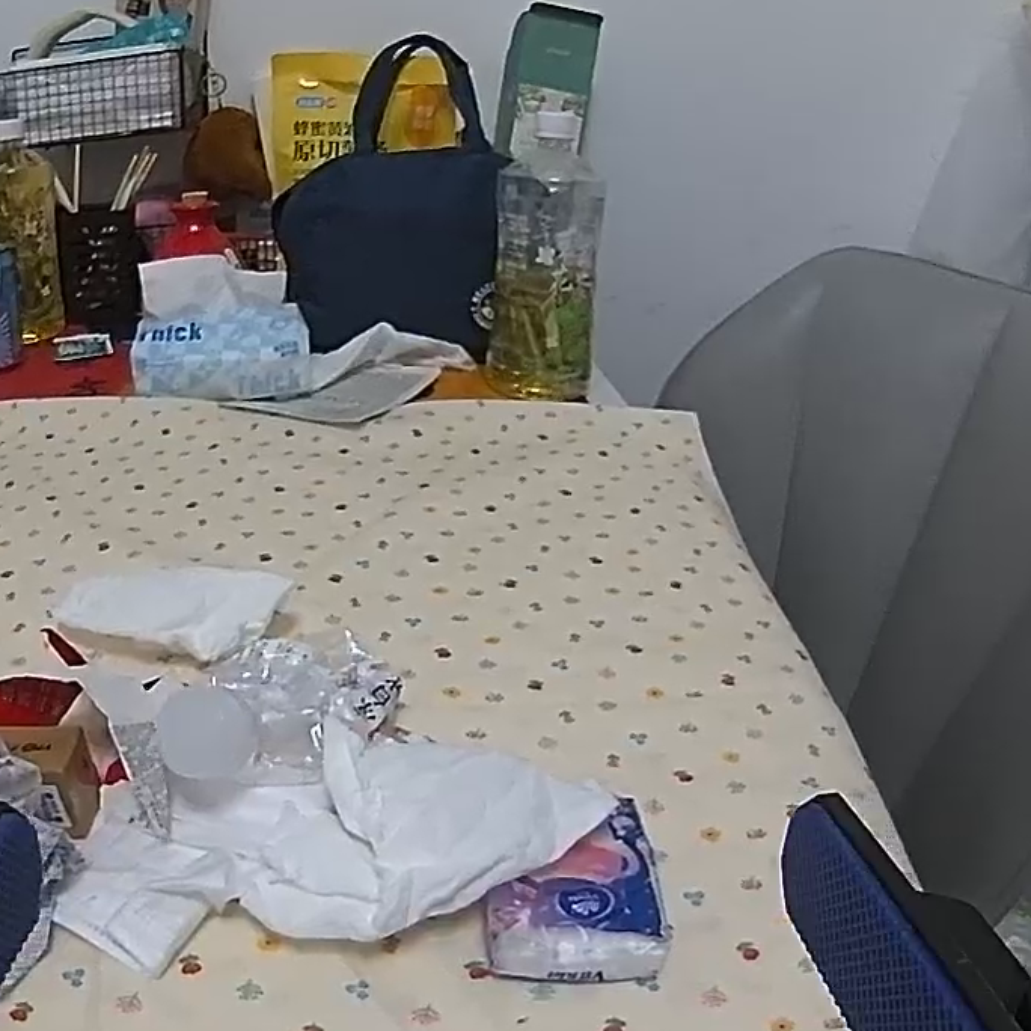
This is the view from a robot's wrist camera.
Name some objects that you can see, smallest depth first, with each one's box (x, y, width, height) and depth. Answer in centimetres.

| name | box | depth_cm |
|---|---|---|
| blue pink tissue pack | [484, 799, 185, 184] | 26.5 |
| crumpled white tissue | [54, 788, 186, 189] | 26.9 |
| crumpled white tissue | [84, 722, 531, 220] | 27.3 |
| crumpled white tissue | [53, 567, 241, 96] | 40.2 |
| clear plastic bottle | [487, 110, 117, 291] | 67.1 |
| blue pink tissue pack | [131, 304, 180, 95] | 68.3 |
| navy blue tote bag | [273, 35, 233, 325] | 76.1 |
| crumpled white tissue | [306, 321, 167, 71] | 76.5 |

